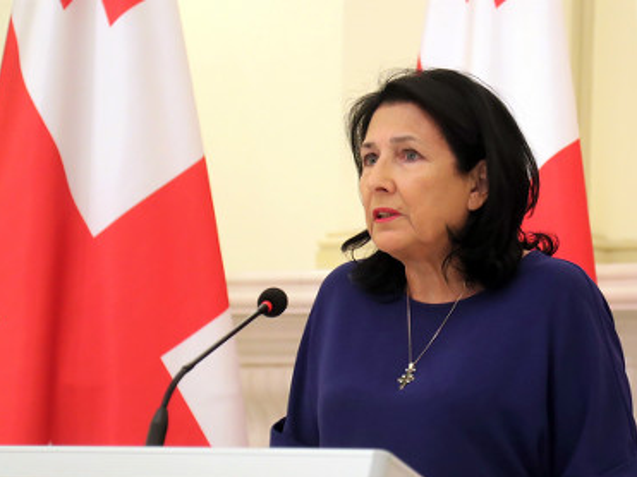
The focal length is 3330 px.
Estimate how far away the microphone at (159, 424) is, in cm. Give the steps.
Edge pixels: (283, 291), (144, 444)
Actual size parallel to the image plane ≈ 21.5 cm
Apparent size = √((283 − 144)² + (444 − 291)²) = 207 px
Depth = focal length × actual size / apparent size = 3330 × 21.5 / 207 = 345.9 cm
